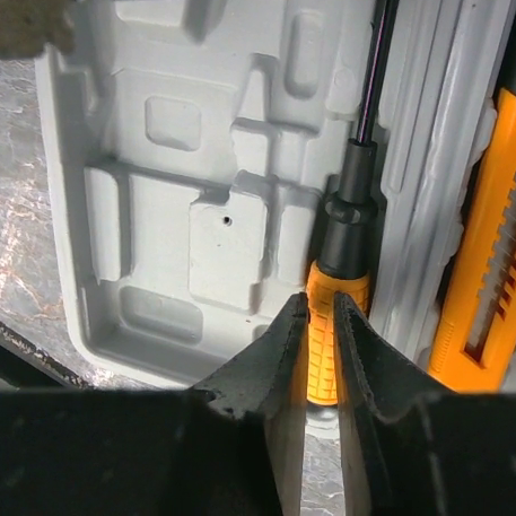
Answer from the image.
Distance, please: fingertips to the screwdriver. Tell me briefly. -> Around 0.5 inches to the screwdriver.
